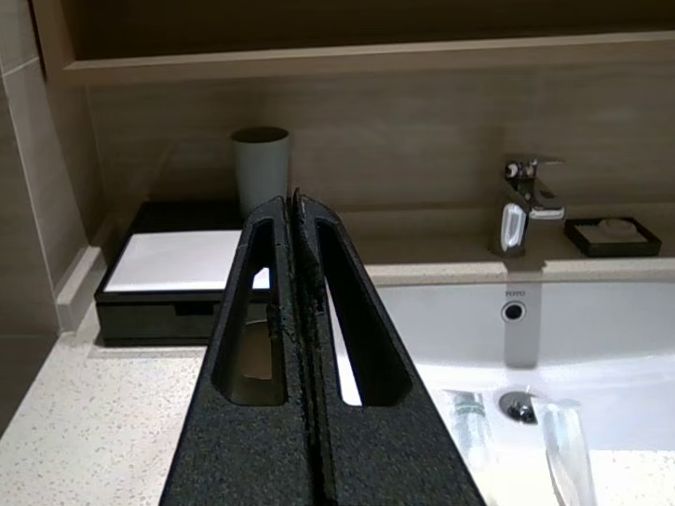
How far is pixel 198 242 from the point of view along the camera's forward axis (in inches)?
29.34

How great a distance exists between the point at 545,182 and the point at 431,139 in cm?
17.2

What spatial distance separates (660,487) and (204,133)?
2.113 ft

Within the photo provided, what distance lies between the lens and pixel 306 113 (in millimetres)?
827

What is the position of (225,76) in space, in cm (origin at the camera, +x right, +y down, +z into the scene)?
(-12.2, -19.2, 64.5)

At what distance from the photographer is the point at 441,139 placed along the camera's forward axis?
33.51 inches

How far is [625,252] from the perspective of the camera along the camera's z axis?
85.2 centimetres

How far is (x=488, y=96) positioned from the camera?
0.827 meters

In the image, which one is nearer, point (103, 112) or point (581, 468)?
point (581, 468)

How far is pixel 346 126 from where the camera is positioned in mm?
836

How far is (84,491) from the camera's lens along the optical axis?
483mm

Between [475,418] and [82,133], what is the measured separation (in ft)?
1.955

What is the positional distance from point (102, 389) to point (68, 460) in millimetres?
98

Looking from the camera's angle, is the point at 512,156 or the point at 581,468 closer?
the point at 581,468

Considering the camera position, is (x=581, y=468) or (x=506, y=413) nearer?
(x=581, y=468)

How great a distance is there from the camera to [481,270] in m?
0.830

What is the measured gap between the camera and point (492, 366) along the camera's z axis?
866 millimetres

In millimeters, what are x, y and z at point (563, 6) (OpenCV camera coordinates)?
(266, -295, 769)

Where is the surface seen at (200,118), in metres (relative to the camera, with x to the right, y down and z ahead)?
(-0.191, -0.187, 0.822)

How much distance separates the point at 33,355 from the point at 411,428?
72.6cm

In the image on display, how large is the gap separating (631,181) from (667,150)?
0.056m
